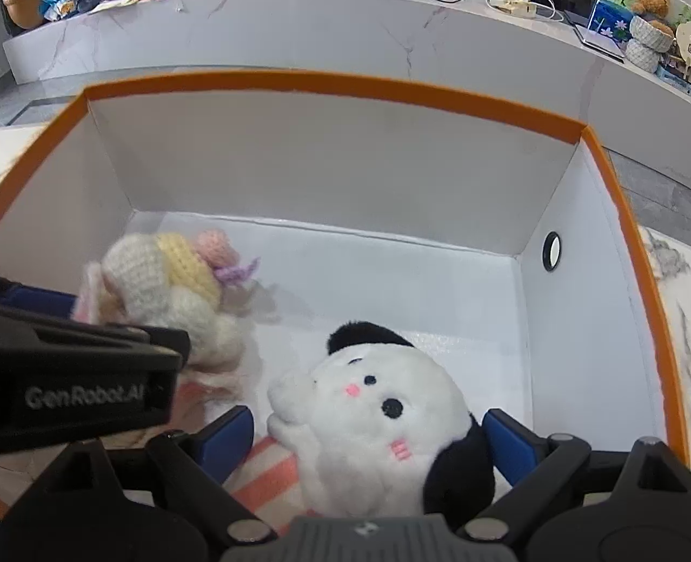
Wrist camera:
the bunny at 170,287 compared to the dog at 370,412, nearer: The dog
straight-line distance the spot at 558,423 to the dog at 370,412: 11.8 centimeters
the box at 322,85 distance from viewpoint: 18.6 centimeters
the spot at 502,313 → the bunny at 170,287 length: 18.8 centimeters
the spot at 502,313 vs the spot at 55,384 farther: The spot at 502,313
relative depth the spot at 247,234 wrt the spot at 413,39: -77.9 centimeters
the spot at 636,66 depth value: 88.3 centimeters
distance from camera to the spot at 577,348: 17.0 centimeters
